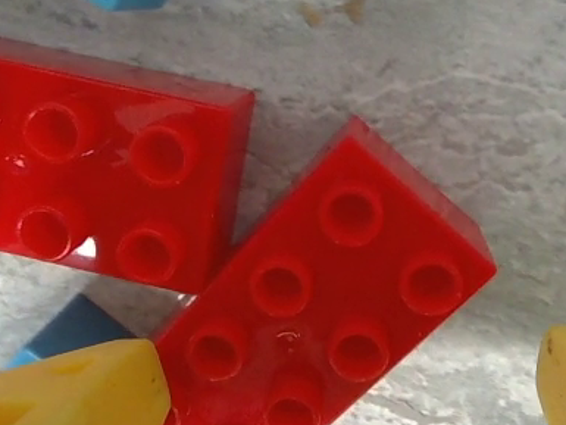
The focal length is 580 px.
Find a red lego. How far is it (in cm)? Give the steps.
Pixel: (363, 258)
Endpoints: (233, 255), (372, 382)
Span in pixels = sqrt((372 - 233)**2 + (382 - 255)**2) = 188 px
Actual span ~ 3.0 cm
Depth = focal length * actual span / span in pixels = 580 * 3.0 / 188 = 9.3 cm
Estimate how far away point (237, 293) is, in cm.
9.2
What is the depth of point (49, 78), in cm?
8.7
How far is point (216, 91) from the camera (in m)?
0.096
